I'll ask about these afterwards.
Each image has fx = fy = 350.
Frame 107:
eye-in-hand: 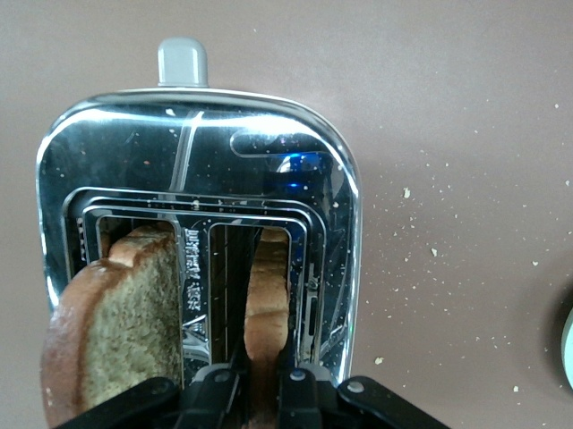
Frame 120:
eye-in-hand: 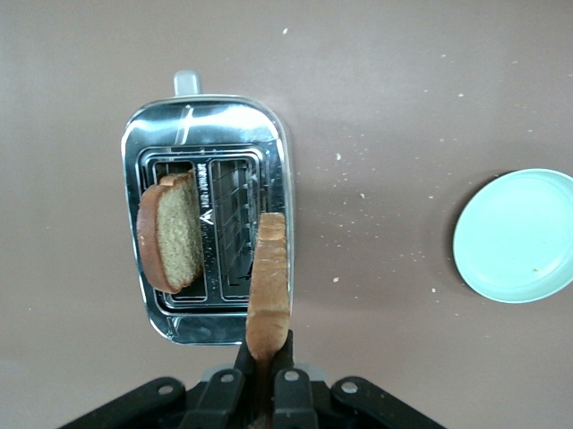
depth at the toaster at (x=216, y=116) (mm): 298
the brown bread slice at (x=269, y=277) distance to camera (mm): 159
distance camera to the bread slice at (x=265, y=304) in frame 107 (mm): 143
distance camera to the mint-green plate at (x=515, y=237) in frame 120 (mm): 499
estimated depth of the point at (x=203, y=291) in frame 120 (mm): 345
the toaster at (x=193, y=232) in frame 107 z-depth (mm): 153
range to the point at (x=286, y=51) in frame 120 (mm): 452
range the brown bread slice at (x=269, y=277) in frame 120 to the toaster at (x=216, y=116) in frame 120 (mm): 188
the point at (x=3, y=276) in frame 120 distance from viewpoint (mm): 540
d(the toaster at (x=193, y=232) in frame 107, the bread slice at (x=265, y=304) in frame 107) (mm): 45
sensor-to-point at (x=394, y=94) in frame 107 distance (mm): 302
